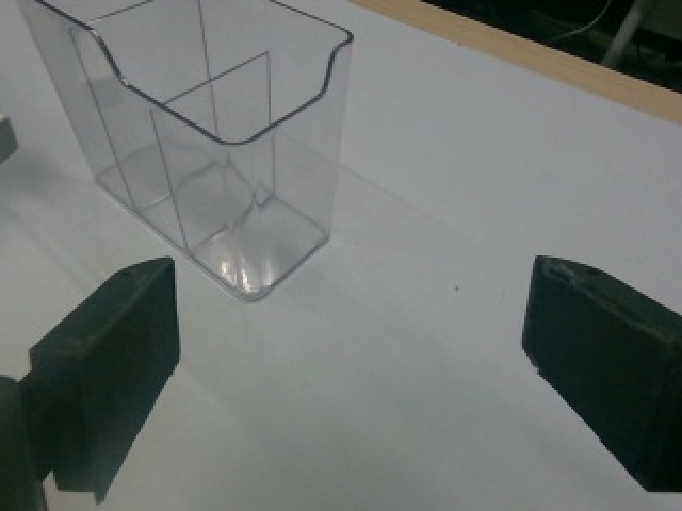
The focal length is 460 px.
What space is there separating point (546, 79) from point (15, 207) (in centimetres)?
35.8

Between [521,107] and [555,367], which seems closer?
[555,367]

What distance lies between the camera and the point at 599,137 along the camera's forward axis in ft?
1.010

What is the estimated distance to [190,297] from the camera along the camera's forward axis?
0.206 m

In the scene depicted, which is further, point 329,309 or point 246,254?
point 329,309

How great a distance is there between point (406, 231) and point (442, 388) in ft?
0.281

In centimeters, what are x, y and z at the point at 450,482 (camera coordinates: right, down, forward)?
(3.8, 8.0, 16.5)

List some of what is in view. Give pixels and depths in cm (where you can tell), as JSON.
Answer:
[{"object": "white sheet", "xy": [452, 213], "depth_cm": 25.3}, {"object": "clear box", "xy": [209, 137]}]

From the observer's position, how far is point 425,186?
0.266m

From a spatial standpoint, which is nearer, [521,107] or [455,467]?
[455,467]

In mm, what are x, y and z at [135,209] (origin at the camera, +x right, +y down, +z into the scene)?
(-104, -23, 227)

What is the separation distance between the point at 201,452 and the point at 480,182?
204 millimetres

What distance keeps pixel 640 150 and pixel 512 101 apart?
0.277ft

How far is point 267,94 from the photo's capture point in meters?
0.206

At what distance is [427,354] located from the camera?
0.197m

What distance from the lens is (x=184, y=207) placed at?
0.185 metres

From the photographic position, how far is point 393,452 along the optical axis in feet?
0.559

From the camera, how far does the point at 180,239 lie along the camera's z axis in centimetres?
21.0
